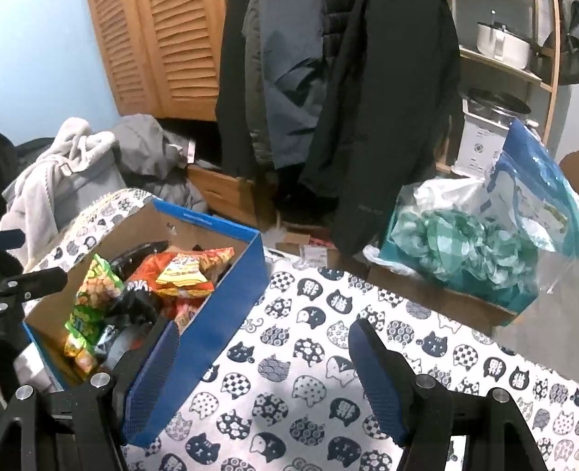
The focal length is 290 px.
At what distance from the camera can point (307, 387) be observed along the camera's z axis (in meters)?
0.312

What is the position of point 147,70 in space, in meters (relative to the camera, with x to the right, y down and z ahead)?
(-0.481, -0.593, 0.793)

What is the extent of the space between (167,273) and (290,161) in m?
0.452

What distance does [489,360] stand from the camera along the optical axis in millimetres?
300

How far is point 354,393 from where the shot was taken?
0.310 metres

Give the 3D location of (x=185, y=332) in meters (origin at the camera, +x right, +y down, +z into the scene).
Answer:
(-0.104, 0.098, 0.264)

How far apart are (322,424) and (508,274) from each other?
376mm

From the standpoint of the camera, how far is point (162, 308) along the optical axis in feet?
0.982

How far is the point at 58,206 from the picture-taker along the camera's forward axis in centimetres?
51.5

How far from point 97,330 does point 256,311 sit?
234 mm

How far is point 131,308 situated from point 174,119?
0.945 m

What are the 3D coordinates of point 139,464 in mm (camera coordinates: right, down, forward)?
(-175, 276, 224)

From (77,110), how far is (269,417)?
1.316 meters

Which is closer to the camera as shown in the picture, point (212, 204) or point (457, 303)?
point (457, 303)

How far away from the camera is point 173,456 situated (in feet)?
0.772

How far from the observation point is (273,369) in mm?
325

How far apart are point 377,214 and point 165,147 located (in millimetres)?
752

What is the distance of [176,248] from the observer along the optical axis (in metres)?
0.509

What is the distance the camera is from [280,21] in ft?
1.524

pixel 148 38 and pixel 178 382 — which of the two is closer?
pixel 178 382

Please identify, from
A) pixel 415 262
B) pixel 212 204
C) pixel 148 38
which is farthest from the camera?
pixel 212 204

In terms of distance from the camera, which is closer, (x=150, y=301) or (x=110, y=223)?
(x=150, y=301)

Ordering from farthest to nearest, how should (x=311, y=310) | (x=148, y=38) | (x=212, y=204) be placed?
(x=212, y=204)
(x=148, y=38)
(x=311, y=310)
